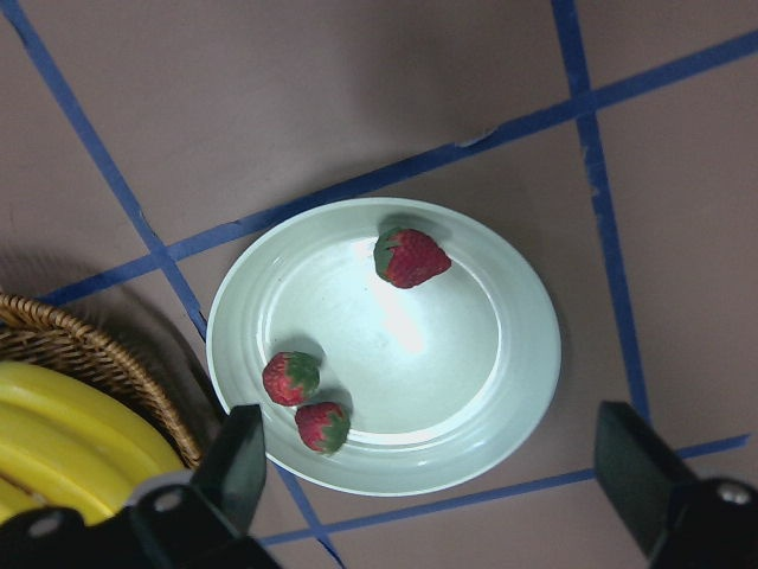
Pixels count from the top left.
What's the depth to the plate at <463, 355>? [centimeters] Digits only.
32.5
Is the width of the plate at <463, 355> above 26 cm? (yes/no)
No.
